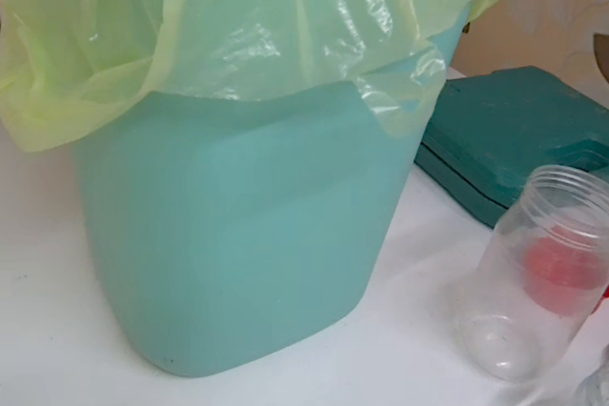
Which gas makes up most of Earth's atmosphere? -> Nitrogen
How long is the taller narrow jar at pixel (544, 273) from one end to the other? -> around 14.2cm
Identify the one closer to the camera: the taller narrow jar at pixel (544, 273) or the mint-green bin at pixel (246, 234). -> the mint-green bin
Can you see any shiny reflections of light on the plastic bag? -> Yes, there are bright glossy highlights on the yellowish bag.
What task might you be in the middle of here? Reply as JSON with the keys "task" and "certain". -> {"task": "possibly putting items into a lined bin", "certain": false}
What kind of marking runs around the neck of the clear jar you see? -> It has raised ridges like screw threads around its neck.
